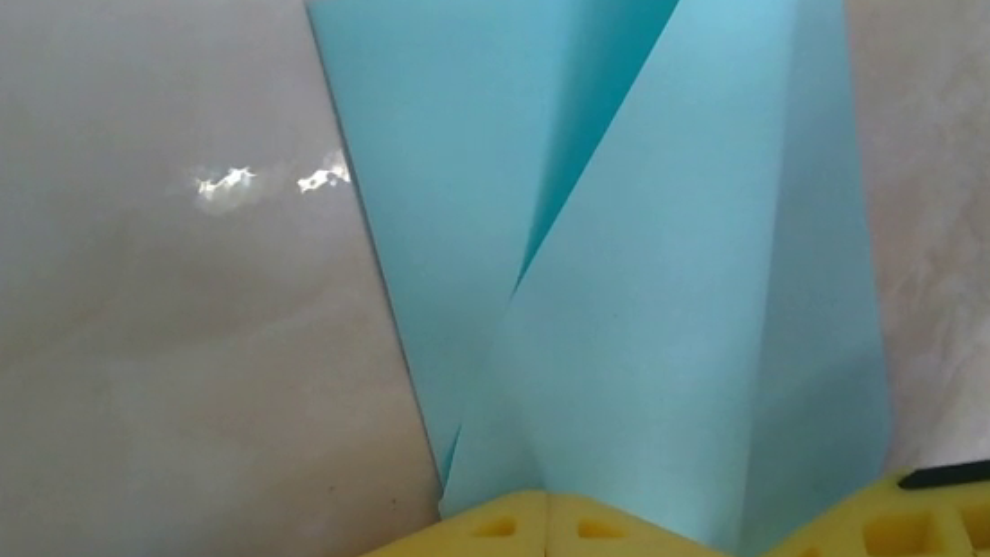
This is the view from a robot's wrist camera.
the paper at column 662, row 282 position wrt fingertips: 15 mm right; 30 mm up; 12 mm forward
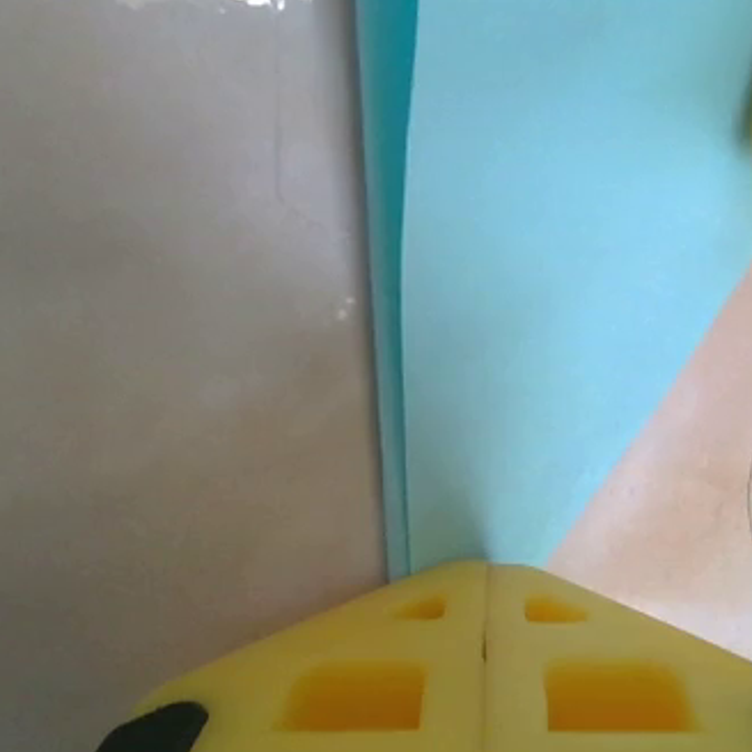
the paper at column 562, row 67 position wrt fingertips: 6 mm right; 54 mm up; 9 mm forward
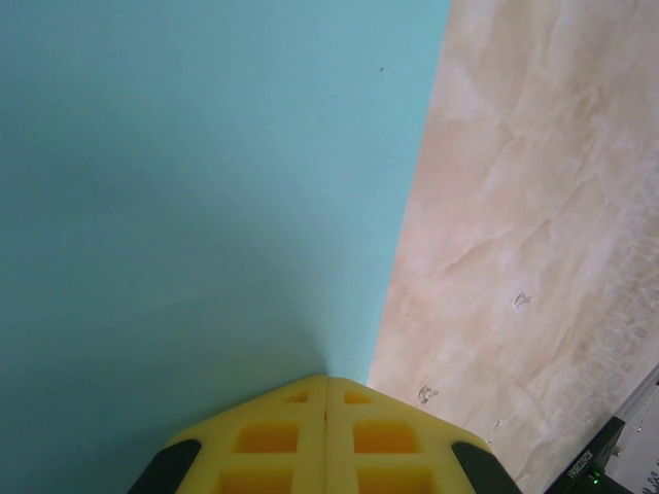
the paper at column 196, row 196 position wrt fingertips: 19 mm left; 53 mm up; 13 mm back
